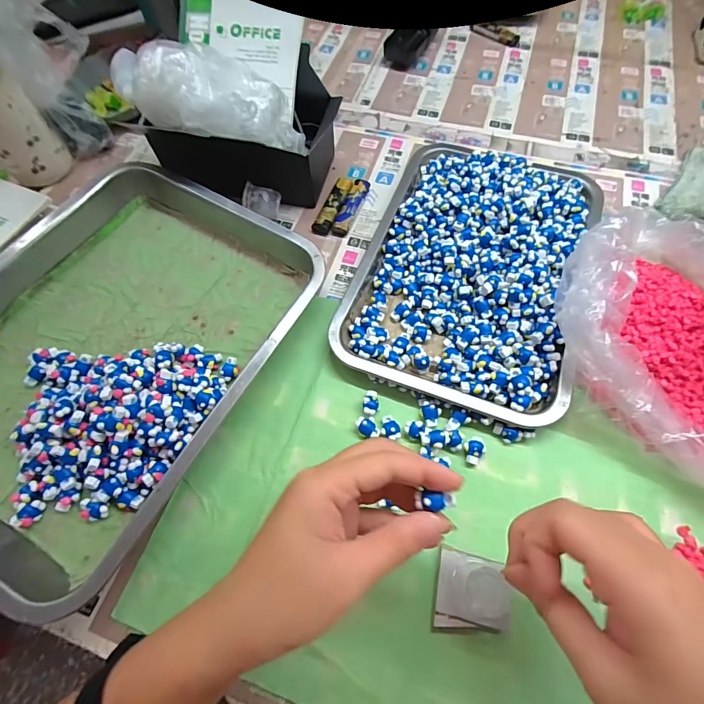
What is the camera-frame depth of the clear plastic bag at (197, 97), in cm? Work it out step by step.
Edge pixels: (110, 75), (291, 107)
True size across the line of sight: about 18.0 cm
Size in pixels = sqrt((291 - 110)^2 + (107 - 75)^2) = 184 px
Focal length: about 380 px
Depth = focal length * true size / size in pixels = 380 * 18.0 / 184 = 37.2 cm
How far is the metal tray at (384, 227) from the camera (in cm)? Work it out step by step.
Edge pixels: (564, 168), (480, 414)
True size across the line of sight: about 25.7 cm
Size in pixels = sqrt((564 - 480)^2 + (414 - 168)^2) = 260 px
Depth = focal length * true size / size in pixels = 380 * 25.7 / 260 = 37.6 cm
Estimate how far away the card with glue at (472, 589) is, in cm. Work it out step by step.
Edge pixels: (443, 546), (443, 631)
True size across the line of sight: about 5.9 cm
Size in pixels = 631 - 546 = 85 px
Depth = focal length * true size / size in pixels = 380 * 5.9 / 85 = 26.4 cm
